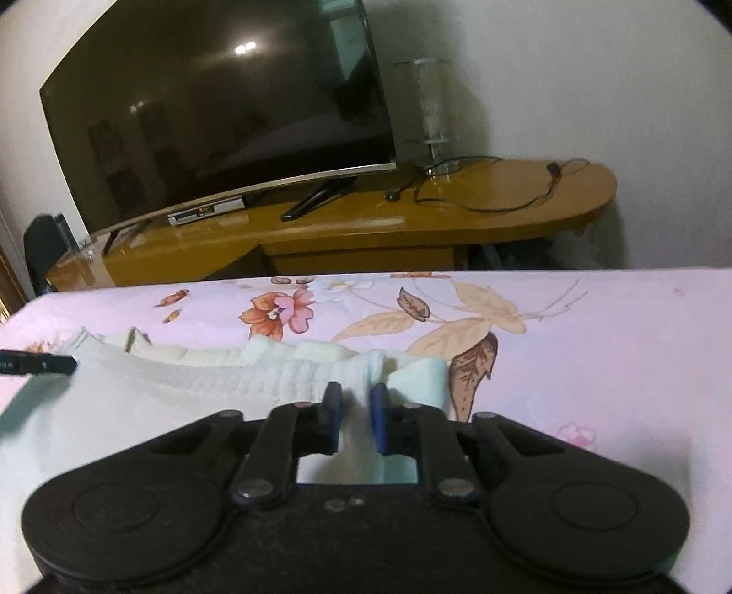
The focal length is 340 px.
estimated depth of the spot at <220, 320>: 26 centimeters
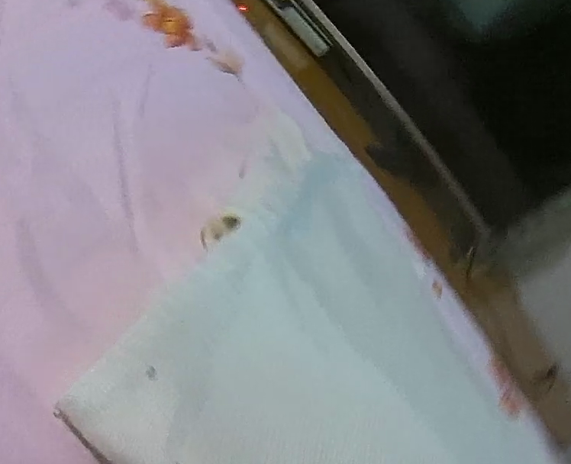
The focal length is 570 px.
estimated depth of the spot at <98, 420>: 13 centimeters
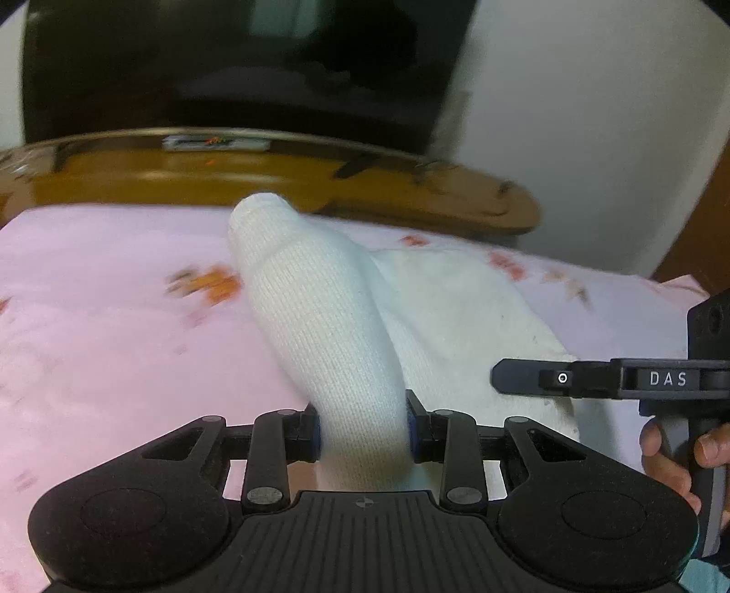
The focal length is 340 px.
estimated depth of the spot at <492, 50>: 78 centimeters
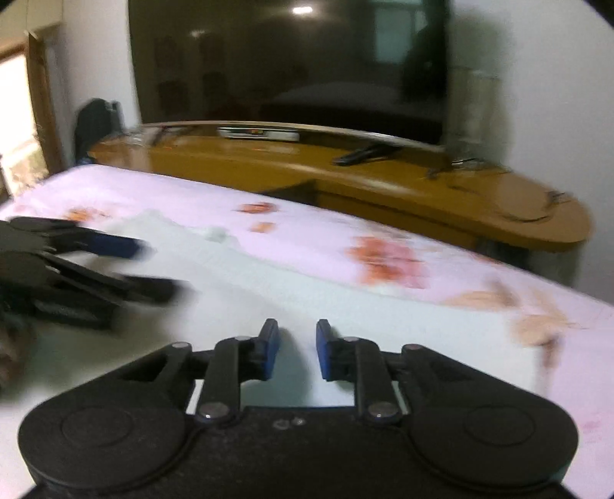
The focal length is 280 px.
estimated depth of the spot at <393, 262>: 22 centimeters
